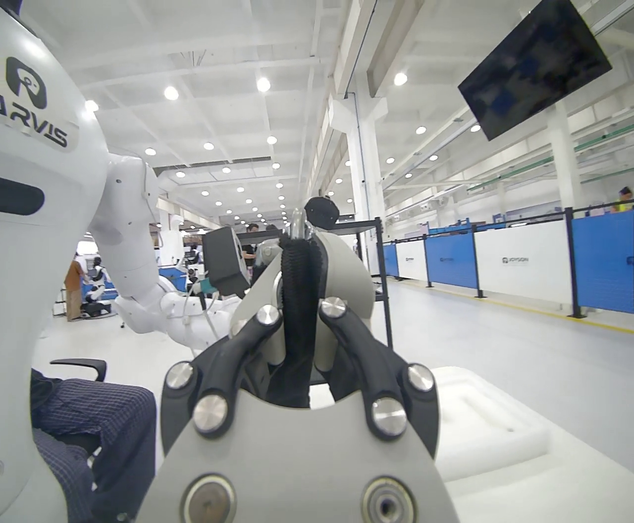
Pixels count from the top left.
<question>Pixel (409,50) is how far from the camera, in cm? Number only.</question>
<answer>319.0</answer>
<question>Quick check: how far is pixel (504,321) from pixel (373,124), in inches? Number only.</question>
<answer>128.6</answer>
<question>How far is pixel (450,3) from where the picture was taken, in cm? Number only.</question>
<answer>254.9</answer>
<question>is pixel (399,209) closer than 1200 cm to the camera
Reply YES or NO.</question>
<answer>YES</answer>
